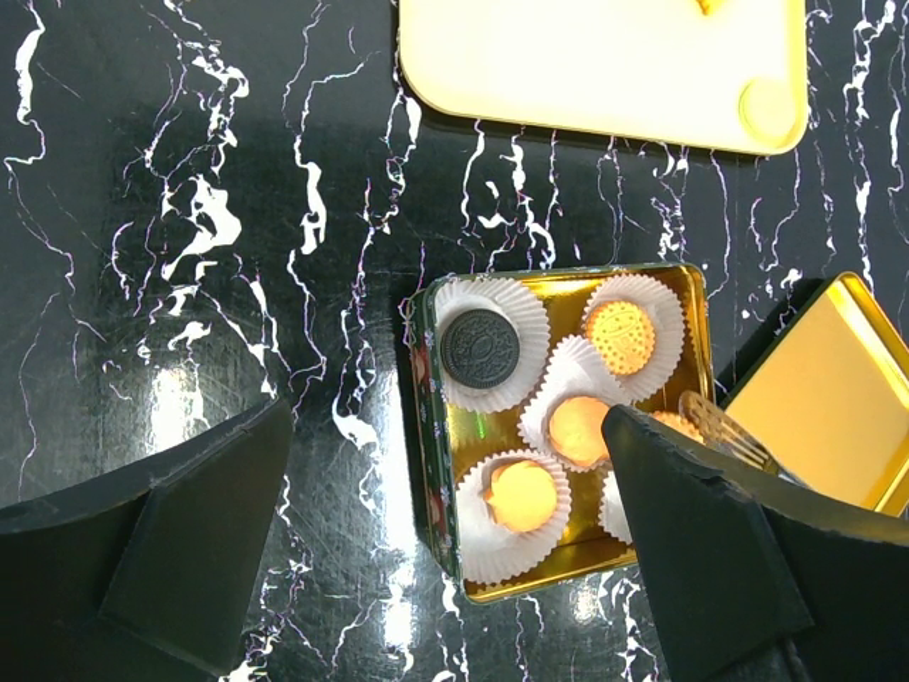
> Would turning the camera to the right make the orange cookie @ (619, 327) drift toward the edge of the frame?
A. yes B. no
B
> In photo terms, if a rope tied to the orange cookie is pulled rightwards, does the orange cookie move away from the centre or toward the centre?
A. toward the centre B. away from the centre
B
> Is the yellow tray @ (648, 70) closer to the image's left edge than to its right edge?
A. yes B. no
B
